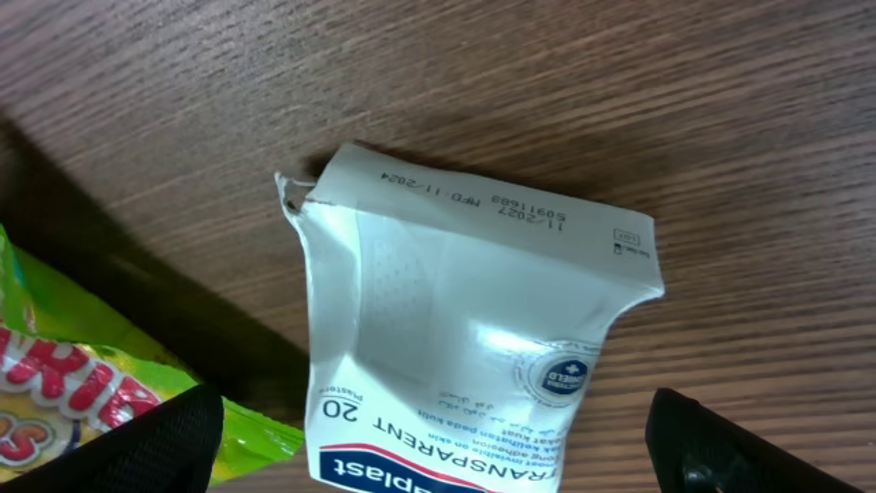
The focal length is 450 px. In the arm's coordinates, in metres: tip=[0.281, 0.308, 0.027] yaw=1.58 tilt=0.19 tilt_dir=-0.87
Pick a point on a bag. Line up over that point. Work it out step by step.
Bag: at (479, 273)
Where the gripper would land: (442, 359)
Error right in the image ≈ 0.007 m
Error up in the image ≈ 0.025 m
Image right, in the arm's axes = (cos(yaw), sin(yaw)) = (cos(1.58), sin(1.58)) = (-0.009, 1.000)
Image up, in the arm's axes = (-sin(yaw), cos(yaw)) = (-1.000, -0.009)
Move = error right · image right + error up · image up = 0.007 · (-0.009, 1.000) + 0.025 · (-1.000, -0.009) = (-0.025, 0.007) m
Target = tip + move = (0.281, 0.308) + (-0.025, 0.007) = (0.256, 0.315) m
Distance to move = √((-0.025)² + 0.007²) = 0.026 m
Lined up to begin with (within 0.02 m)? 0.026 ≥ 0.02, so no
